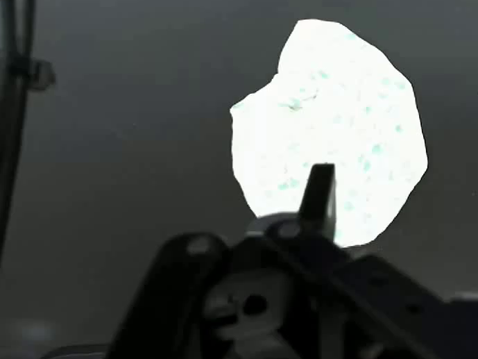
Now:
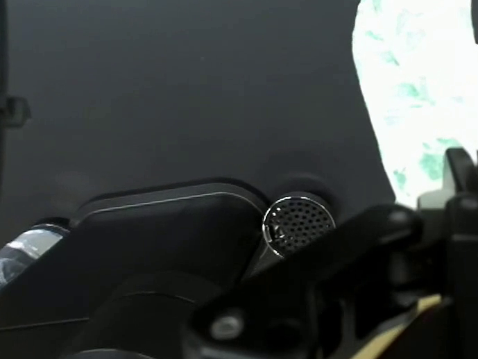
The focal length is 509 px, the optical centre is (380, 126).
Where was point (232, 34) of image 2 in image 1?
[228, 210]
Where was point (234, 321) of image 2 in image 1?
on the gripper
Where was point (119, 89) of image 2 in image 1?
[101, 250]
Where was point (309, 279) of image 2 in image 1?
on the gripper
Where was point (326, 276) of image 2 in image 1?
on the gripper
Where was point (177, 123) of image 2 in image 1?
hidden
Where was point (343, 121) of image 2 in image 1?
hidden
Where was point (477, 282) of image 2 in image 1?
on the gripper
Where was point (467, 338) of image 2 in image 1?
on the gripper
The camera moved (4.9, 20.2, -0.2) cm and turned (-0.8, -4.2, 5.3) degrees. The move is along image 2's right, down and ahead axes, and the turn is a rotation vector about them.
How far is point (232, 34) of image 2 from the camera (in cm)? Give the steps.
Match in image 1: (228, 210)
Lens distortion: small
Corrected for the turn = (228, 210) rotated by (0.8, 4.2, -5.3) degrees = (276, 213)
Disparity in y = 213 - 34 = 179 px
Pixels from centre = 213 - 126 = 87 px
Depth = (focal length * move down - pixels from centre * move ahead) / disparity = (509 * 20.2 - 87 * (-0.2)) / 179 = (10281.8 - (-17.4)) / 179 = 10299.2 / 179 = 57.5 cm
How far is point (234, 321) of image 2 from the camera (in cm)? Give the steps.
Match in image 1: it moves with the camera, so can't triangulate
Depth by eye: about 8.6 cm
